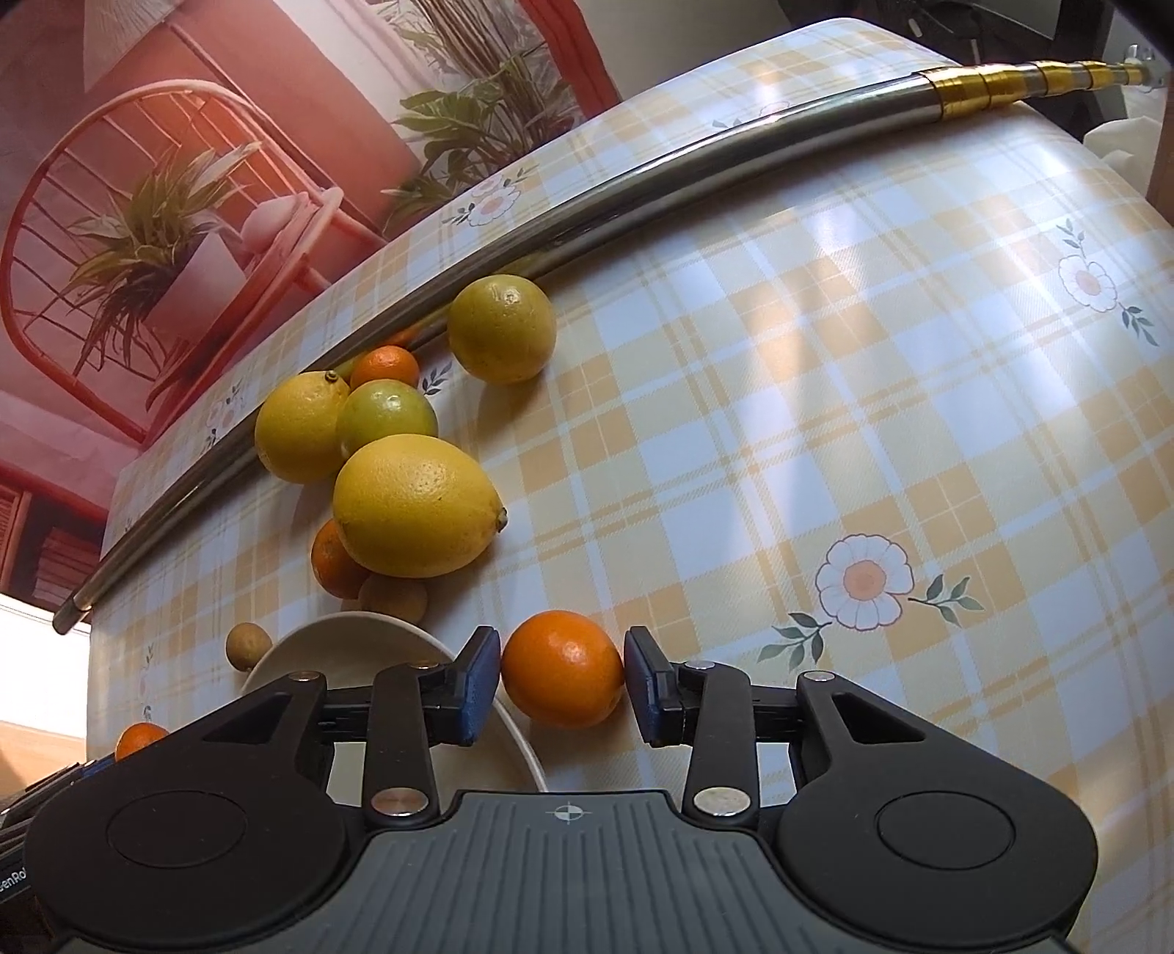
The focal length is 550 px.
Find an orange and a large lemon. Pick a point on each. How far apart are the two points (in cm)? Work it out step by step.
Orange: pixel (560, 664), depth: about 13.1 cm
Large lemon: pixel (417, 511), depth: about 17.9 cm
Offset across the image: about 6.1 cm
Depth offset = 17.9 - 13.1 = 4.8 cm
Straight-line distance = sqrt(offset across the image^2 + depth offset^2) = sqrt(6.1^2 + 4.8^2) = 7.8 cm
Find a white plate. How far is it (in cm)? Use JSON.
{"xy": [348, 647], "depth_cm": 20.9}
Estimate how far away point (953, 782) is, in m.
0.05
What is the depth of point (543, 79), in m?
0.64
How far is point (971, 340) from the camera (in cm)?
14.9
